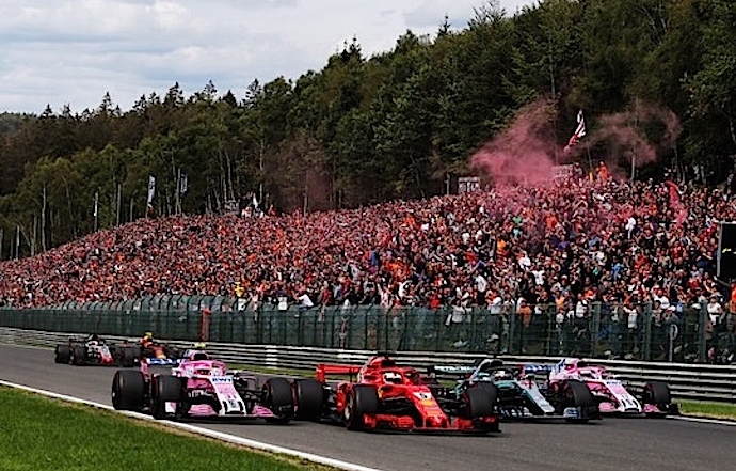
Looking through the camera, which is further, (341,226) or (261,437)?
(341,226)

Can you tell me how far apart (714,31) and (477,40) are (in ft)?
81.7

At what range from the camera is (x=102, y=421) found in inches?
770

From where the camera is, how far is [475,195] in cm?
4162

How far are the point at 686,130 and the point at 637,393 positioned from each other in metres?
30.0

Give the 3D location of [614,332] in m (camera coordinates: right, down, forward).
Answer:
(5.00, 1.96, 28.08)

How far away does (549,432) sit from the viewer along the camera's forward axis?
1991 cm

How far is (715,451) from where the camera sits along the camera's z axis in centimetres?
1759

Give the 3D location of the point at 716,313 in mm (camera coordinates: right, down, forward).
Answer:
(6439, 1440, 25656)

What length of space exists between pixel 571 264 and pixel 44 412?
14.7m

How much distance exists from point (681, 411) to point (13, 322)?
183 feet

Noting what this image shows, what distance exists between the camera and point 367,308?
37094 mm

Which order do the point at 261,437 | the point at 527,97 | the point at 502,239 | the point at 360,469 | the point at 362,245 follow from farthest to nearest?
the point at 527,97 > the point at 362,245 > the point at 502,239 > the point at 261,437 > the point at 360,469

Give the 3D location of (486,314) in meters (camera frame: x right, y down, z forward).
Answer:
(2.74, 1.82, 32.00)

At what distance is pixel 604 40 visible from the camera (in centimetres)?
5875

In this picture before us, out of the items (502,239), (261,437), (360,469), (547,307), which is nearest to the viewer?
(360,469)

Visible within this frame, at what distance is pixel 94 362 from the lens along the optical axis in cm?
4012

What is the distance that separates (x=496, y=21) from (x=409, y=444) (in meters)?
55.4

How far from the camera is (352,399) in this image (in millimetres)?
19141

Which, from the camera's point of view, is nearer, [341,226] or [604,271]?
[604,271]

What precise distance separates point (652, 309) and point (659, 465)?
11598 mm

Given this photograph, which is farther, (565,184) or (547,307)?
(565,184)

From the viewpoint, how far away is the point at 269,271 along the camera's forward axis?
1922 inches
